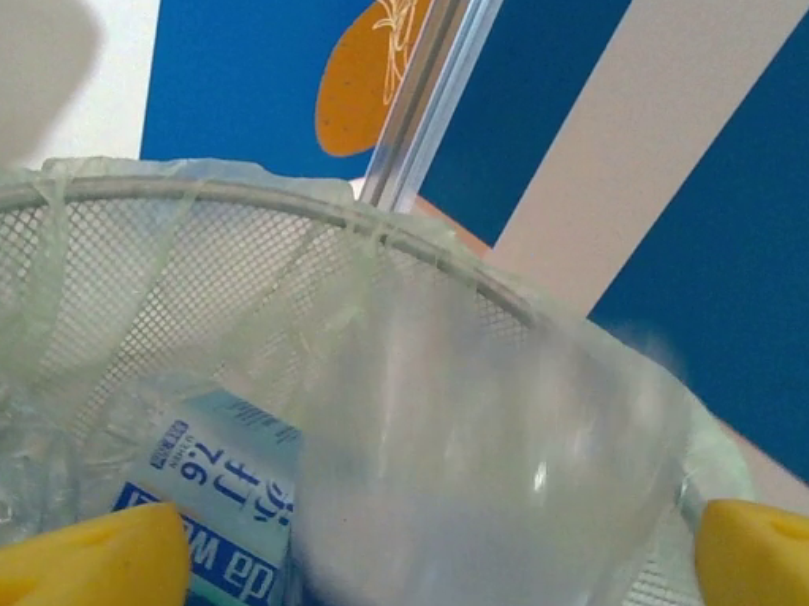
Does the right side of the frame lie nearer to the bin located at (239, 193) than the left side does? No
To blur out the part of the bin located at (239, 193) for privacy, which half of the image should I blur, left or right? Left
